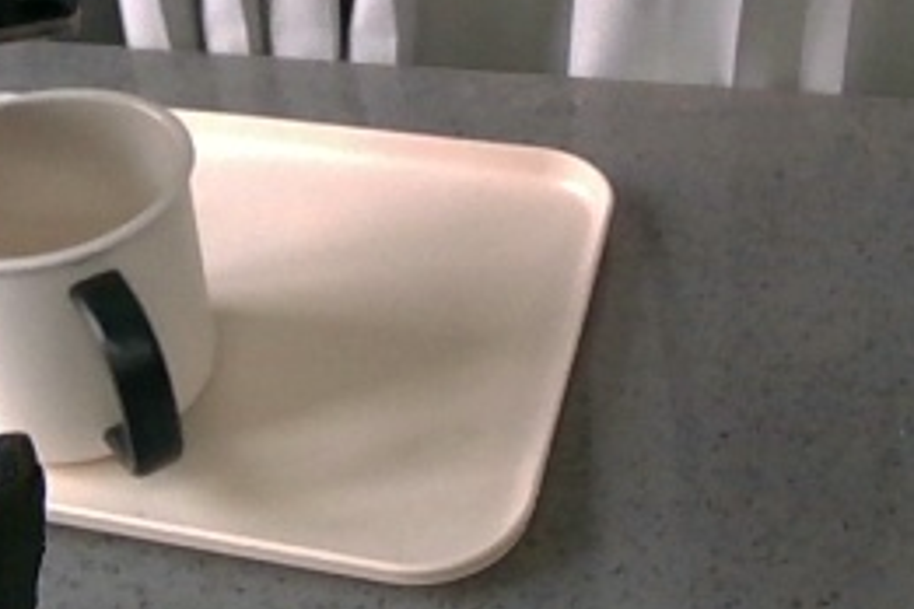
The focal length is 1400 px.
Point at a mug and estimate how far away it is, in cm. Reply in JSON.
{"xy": [68, 309], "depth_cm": 39.0}
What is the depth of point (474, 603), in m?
0.391
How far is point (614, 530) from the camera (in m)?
0.413
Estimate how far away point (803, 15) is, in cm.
61.1
